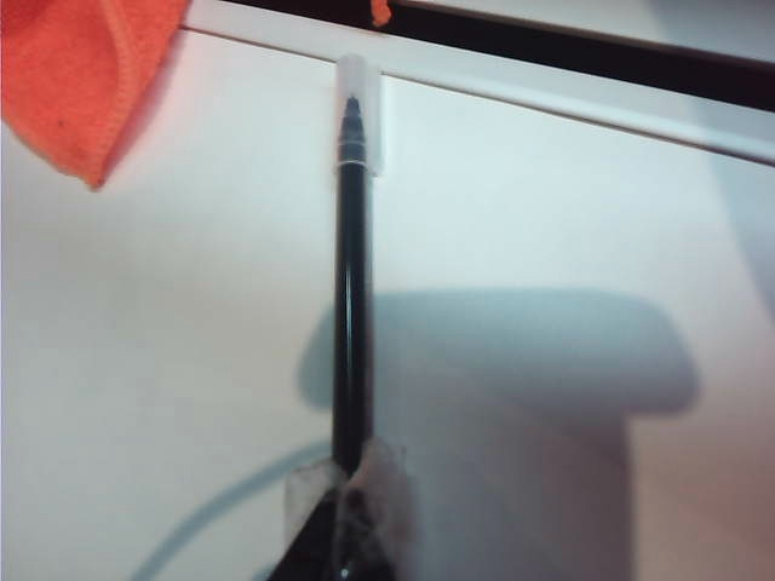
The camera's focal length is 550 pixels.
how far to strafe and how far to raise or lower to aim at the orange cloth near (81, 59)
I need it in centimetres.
9.8 centimetres left; 5.1 centimetres up
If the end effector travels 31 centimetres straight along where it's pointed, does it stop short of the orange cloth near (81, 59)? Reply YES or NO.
NO
